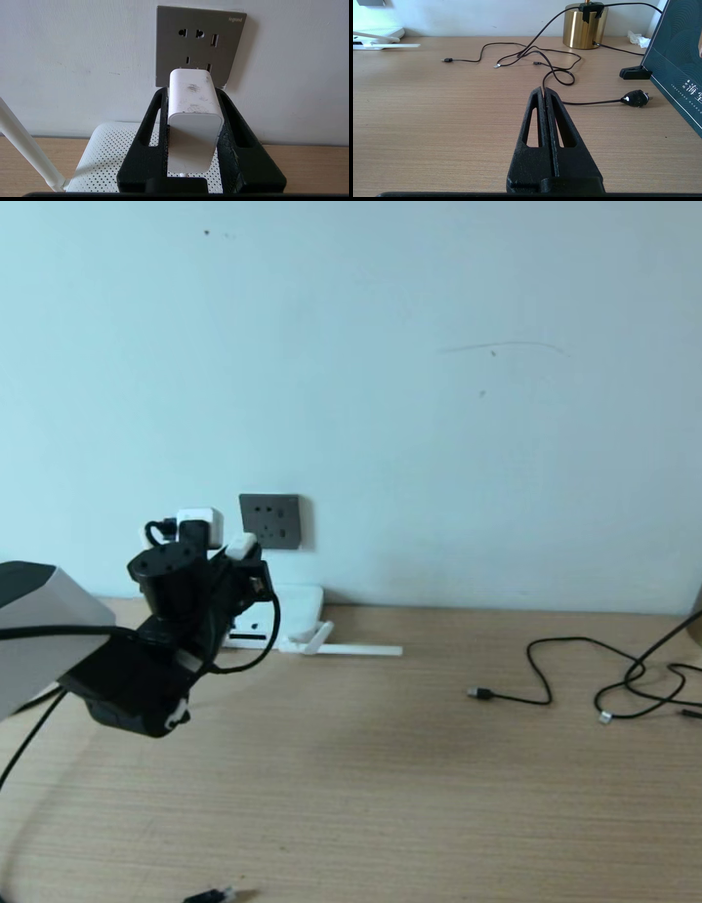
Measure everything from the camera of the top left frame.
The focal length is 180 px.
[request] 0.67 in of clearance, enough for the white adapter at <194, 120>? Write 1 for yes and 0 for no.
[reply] 0
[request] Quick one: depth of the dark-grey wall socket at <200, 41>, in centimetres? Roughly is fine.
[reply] about 18 cm
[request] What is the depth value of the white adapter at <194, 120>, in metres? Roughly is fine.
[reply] about 0.08 m
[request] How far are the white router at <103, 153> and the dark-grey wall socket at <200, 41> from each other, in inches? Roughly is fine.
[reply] about 7 in
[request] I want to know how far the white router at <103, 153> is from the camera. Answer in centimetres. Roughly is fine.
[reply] about 22 cm
